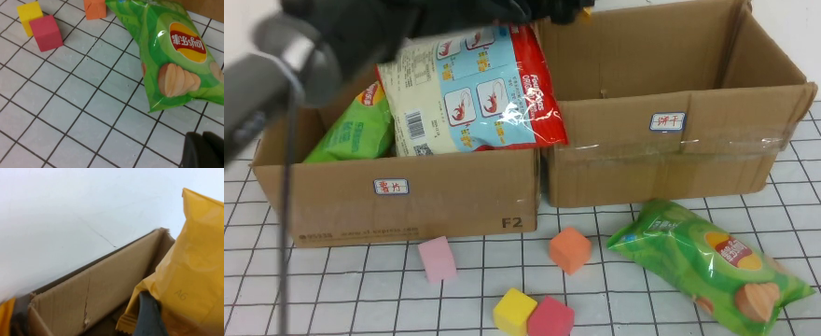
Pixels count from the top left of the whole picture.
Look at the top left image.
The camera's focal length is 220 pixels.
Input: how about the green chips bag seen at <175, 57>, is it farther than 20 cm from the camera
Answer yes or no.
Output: yes
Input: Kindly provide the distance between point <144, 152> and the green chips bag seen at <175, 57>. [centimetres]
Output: About 12.2 cm, straight-line.
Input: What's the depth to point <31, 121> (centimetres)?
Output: It's roughly 29.7 cm from the lens.
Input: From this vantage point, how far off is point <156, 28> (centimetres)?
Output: Depth: 27.7 cm.
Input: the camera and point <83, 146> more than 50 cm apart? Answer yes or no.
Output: no
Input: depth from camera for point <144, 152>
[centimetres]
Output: Somewhere near 28.0 cm.
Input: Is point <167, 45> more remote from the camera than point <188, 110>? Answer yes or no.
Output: no
